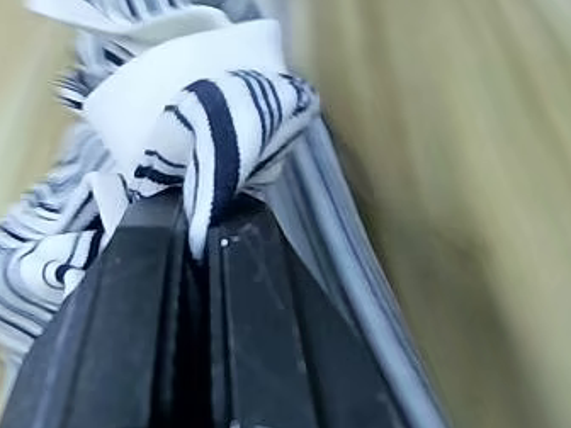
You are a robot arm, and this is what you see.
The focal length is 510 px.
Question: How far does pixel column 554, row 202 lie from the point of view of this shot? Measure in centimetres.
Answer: around 18.7 centimetres

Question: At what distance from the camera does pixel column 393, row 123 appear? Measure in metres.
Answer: around 0.220 metres

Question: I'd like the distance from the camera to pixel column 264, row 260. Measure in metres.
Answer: around 0.067 metres

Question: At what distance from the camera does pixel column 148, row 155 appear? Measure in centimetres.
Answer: around 8.3 centimetres

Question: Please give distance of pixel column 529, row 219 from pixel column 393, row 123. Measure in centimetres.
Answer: around 6.4 centimetres

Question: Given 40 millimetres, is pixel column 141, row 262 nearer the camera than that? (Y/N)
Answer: N

